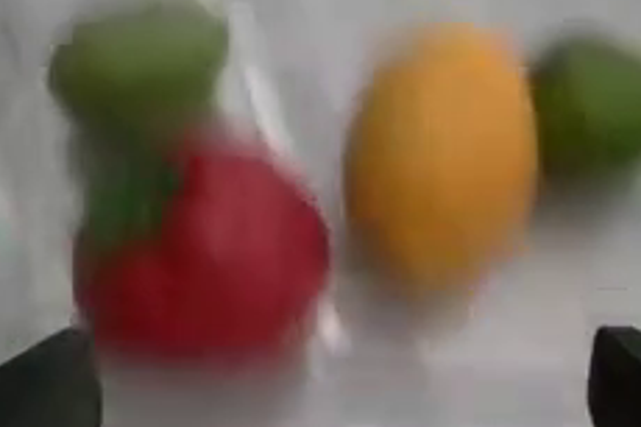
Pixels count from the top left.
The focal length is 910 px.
If you read the image row by row starting at the top edge, which of the dark red pepper @ 204,244 or the green fruit @ 143,48 comes up first? Answer: the green fruit
If every pixel's x were replaced by width minus x, which side would the dark red pepper @ 204,244 land on, right or left? Answer: right
To put the green fruit @ 143,48 at the image centre by turning the camera, should the camera turn right or left? Answer: left
In a y-up frame laid over the photo, is the y component of the offset vector from the dark red pepper @ 204,244 toward the green fruit @ 143,48 negative or positive? Answer: positive
